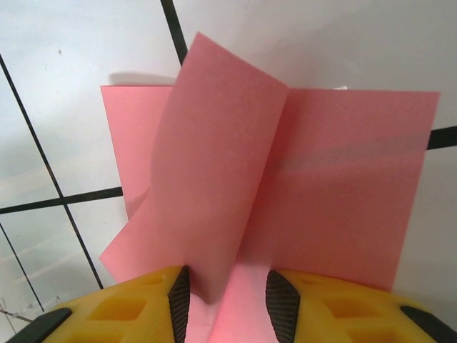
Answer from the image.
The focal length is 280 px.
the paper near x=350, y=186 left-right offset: right 28 millimetres
